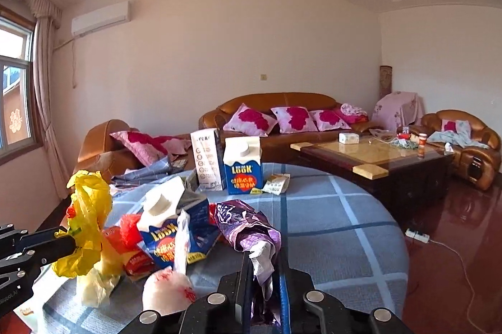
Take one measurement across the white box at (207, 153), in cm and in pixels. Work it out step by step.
Actual size ≈ 13.1 cm
Endpoints: (203, 129), (214, 190)
Size in the image = √((214 − 203)² + (190 − 129)²) = 62 px
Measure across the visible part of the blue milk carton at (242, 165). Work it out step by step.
Actual size ≈ 7.0 cm
Endpoints: (224, 167), (261, 163)
Size in the image = √((261 − 224)² + (167 − 163)²) = 37 px
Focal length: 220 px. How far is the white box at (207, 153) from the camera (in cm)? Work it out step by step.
Distance from the camera = focal length × actual size / size in the image = 220 × 13.1 / 62 = 46.5 cm
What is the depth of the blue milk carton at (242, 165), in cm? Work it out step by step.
Distance from the camera = focal length × actual size / size in the image = 220 × 7.0 / 37 = 41.6 cm
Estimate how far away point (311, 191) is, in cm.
41.6
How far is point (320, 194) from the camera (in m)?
0.400
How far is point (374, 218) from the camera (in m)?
0.303
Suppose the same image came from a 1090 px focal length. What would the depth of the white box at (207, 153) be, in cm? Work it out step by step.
Distance from the camera = focal length × actual size / size in the image = 1090 × 13.1 / 62 = 230.3 cm
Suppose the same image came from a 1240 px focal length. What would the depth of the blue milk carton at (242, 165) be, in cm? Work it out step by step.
Distance from the camera = focal length × actual size / size in the image = 1240 × 7.0 / 37 = 234.6 cm
